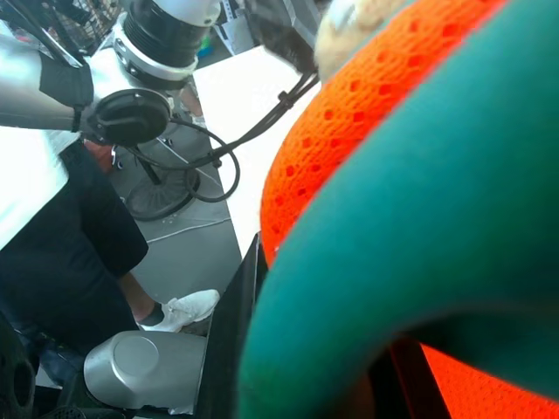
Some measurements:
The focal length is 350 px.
Prompt: How far away from the viewer does point <44, 319> sit? Roughly is fine.
Response: About 563 mm

Prompt: How far away from the viewer does point <55, 80> sit? Roughly is fine.
Response: About 261 mm

Prompt: How far away from the viewer does point <493, 176> sit? Roughly is fine.
Response: About 45 mm

Prompt: How far away from the viewer does point <303, 240> sit? Roughly is fine.
Response: About 54 mm

Prompt: How far away from the viewer does point <16, 209> sit? Roughly is fine.
Response: About 482 mm

